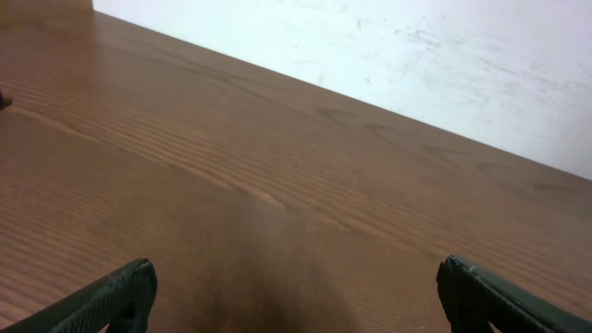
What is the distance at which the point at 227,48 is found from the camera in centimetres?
60.7

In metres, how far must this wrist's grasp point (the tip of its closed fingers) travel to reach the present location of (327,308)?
0.183

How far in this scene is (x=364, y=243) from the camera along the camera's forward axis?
0.320 metres

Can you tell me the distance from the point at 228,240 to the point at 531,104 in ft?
1.920

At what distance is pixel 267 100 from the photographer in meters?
0.507

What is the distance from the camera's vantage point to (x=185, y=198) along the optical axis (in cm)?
30.5

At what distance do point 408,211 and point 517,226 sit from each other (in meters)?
0.174

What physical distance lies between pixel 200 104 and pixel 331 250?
290mm

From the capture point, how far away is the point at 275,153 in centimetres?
40.1

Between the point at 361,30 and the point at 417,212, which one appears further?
the point at 361,30

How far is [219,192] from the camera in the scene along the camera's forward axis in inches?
12.68

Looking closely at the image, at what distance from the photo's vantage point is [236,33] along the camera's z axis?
586 millimetres

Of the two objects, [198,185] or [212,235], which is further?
[198,185]

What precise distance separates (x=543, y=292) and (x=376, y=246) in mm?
199

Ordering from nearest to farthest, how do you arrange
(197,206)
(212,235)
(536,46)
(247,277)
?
(247,277), (212,235), (197,206), (536,46)

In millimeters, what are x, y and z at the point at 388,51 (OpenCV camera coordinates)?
(163, -210, 544)

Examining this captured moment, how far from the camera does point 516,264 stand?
0.356 meters

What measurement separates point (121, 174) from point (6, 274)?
0.120 metres

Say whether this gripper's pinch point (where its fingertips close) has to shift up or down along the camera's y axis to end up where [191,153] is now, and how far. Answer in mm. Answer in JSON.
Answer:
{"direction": "up", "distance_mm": 50}

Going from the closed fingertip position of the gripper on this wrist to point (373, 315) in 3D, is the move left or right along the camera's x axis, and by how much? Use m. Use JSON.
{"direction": "right", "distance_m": 0.066}

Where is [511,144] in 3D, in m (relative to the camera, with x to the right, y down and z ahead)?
(0.423, -0.044, 0.593)

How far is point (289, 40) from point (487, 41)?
0.346 m

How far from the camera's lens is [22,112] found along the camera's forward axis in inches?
13.34

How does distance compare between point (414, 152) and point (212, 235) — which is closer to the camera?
point (212, 235)

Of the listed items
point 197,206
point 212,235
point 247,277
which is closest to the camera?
point 247,277

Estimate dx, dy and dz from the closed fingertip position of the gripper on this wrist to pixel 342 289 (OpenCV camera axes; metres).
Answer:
(0.041, 0.077, 0.176)

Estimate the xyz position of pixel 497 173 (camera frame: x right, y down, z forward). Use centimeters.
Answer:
(34.6, 1.2, 51.9)
